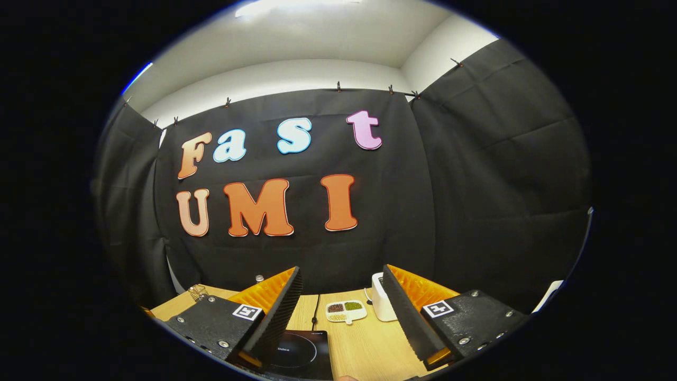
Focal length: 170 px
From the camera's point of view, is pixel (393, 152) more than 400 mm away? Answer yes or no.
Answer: yes
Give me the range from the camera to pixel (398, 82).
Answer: About 1644 mm from the camera.
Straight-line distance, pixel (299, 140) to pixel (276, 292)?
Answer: Just about 846 mm.
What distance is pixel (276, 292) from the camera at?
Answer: 100 mm from the camera.
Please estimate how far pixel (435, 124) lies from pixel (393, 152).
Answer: Around 375 mm.
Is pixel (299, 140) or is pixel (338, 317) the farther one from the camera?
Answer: Looks like pixel (299, 140).
